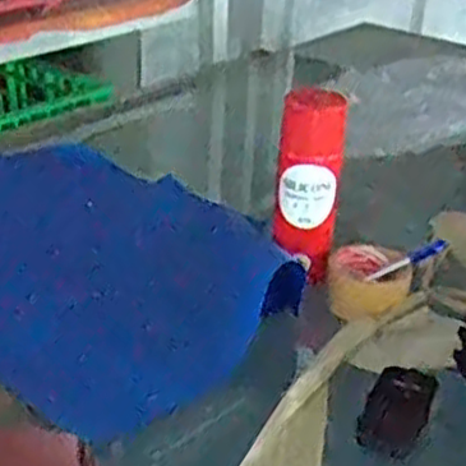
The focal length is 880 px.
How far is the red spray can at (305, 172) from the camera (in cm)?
93.1
